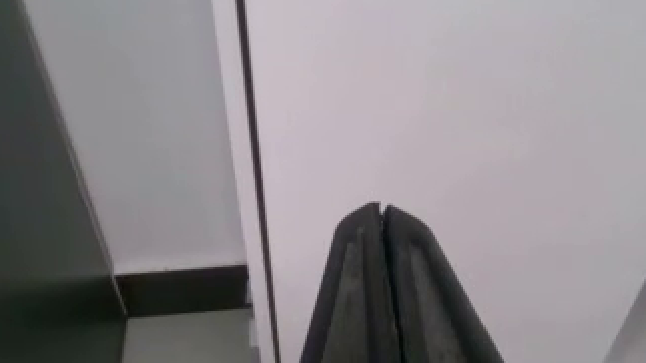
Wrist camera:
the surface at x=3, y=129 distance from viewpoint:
46.1 centimeters
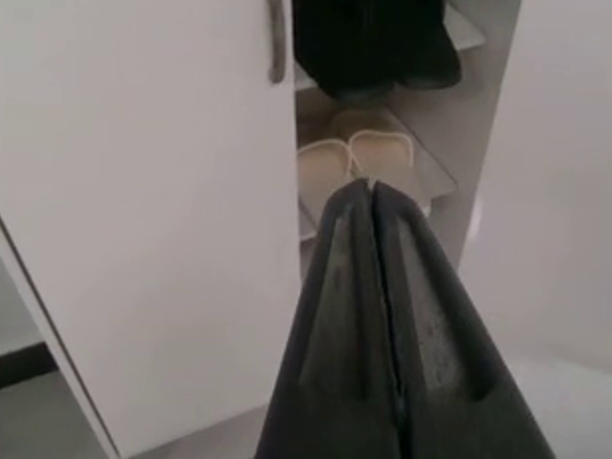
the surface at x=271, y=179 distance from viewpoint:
57.4 centimeters
